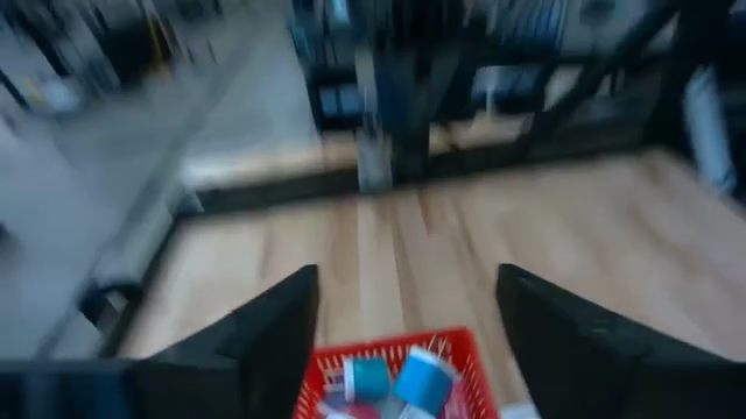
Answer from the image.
Left or right of the gripper: the red tray @ (349, 348)?
Answer: Left.
Along the gripper's forward direction, how far do the fingertips have left to the red tray @ (349, 348)? Give it in millimeters.
Answer: 153 millimeters.
In the gripper's camera frame: up or down to point at the red tray @ (349, 348)?
Answer: Down.
